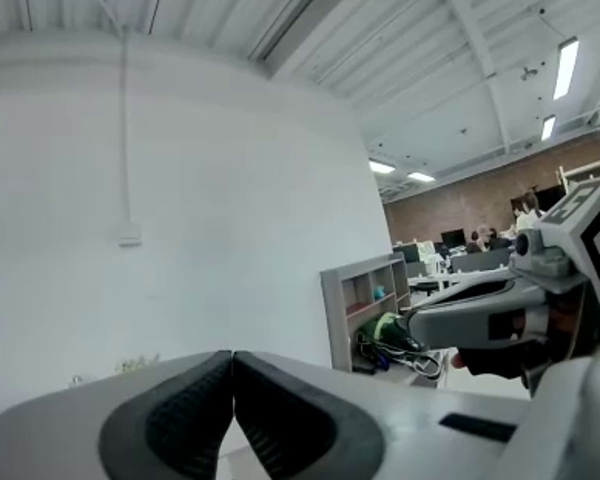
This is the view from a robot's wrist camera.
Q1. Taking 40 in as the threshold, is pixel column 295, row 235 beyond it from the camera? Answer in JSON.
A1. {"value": true}

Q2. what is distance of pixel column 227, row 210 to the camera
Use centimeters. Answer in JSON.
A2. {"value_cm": 106.0}

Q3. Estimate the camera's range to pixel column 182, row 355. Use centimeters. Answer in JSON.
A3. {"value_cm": 80.7}

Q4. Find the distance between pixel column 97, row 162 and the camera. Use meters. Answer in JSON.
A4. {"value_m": 0.688}

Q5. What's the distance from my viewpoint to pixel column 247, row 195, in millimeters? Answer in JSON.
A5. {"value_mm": 1152}

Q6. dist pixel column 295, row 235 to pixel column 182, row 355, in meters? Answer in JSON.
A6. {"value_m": 0.840}

